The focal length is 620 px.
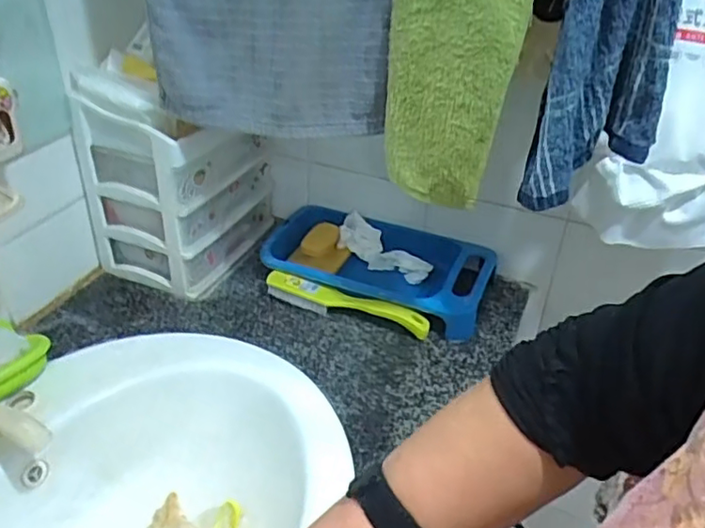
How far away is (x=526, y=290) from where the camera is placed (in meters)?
0.933

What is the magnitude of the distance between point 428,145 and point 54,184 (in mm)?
546

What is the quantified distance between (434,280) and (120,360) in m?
0.451

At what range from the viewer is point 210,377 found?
0.745 metres

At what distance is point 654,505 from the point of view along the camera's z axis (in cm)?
23.0

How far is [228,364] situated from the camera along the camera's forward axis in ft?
2.479

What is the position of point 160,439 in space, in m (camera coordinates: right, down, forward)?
(-0.231, 0.210, 0.741)

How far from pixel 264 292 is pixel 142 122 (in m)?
0.285

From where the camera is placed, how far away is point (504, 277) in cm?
93.3

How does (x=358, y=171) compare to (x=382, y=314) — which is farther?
(x=358, y=171)

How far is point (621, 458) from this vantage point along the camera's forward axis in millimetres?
330

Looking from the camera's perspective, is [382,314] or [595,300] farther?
[595,300]

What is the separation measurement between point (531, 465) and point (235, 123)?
51.2 cm

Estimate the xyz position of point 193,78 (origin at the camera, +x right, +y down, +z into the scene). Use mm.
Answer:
(-179, -209, 696)

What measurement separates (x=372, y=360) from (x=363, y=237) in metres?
0.243

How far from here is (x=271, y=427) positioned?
72.9cm

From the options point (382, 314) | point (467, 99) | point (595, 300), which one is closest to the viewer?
point (467, 99)

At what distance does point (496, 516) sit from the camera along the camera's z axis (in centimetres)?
34.9

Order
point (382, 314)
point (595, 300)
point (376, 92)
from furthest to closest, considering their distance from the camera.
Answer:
point (595, 300) → point (382, 314) → point (376, 92)

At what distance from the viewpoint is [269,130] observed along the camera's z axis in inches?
26.86

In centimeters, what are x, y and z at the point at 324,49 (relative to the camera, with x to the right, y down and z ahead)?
(-2.8, -21.9, 63.0)

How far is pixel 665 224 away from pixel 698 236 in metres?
0.040

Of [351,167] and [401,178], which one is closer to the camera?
[401,178]
